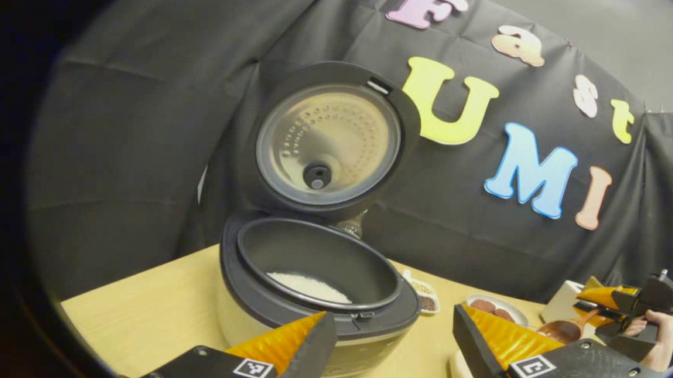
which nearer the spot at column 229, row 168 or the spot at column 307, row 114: spot at column 307, row 114
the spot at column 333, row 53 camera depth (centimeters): 81.4
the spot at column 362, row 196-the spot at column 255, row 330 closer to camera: spot at column 255, row 330
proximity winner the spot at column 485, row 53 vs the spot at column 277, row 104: spot at column 277, row 104
